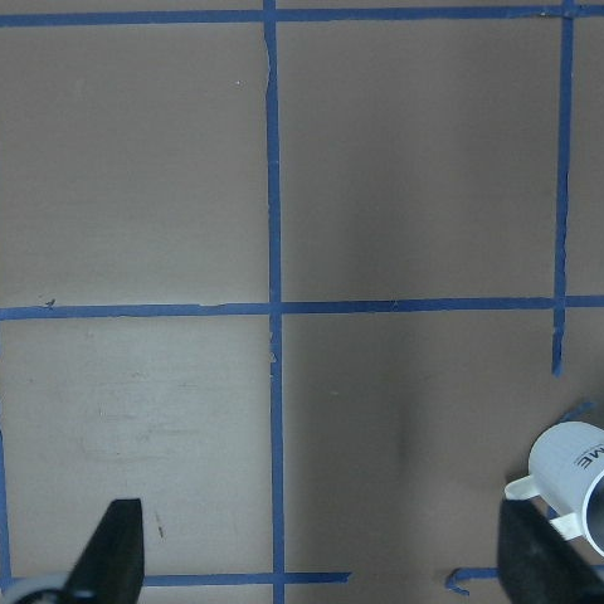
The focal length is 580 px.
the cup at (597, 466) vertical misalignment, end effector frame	down: 88 mm
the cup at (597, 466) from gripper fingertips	351 mm
